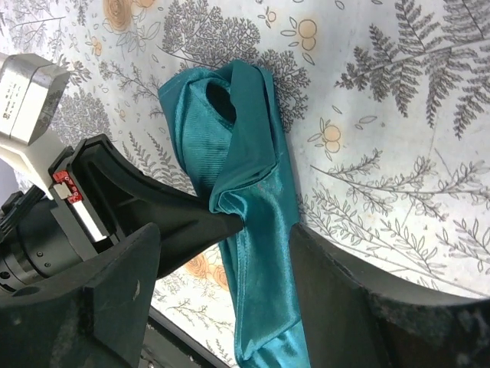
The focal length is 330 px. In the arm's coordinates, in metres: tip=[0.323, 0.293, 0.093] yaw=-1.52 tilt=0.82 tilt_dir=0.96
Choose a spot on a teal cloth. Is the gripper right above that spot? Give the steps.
Teal cloth: at (219, 103)
Spot straight below the gripper: (313, 174)
Offset right in the picture ≈ -0.061 m
Offset up in the picture ≈ 0.041 m
Picture right, in the arm's axes = (cos(yaw), sin(yaw)) = (cos(-1.52), sin(-1.52)) = (0.051, -0.999)
Picture up, in the arm's axes = (-sin(yaw), cos(yaw)) = (0.999, 0.051)
Move = offset right * picture right + offset up * picture up = -0.061 * (0.051, -0.999) + 0.041 * (0.999, 0.051) = (0.038, 0.063) m
Goal = tip + move = (0.323, 0.293) + (0.038, 0.063) = (0.361, 0.356) m
Distance to move = sqrt(0.038^2 + 0.063^2) = 0.074 m
Lined up (within 0.02 m)? 0.074 >= 0.02, so no
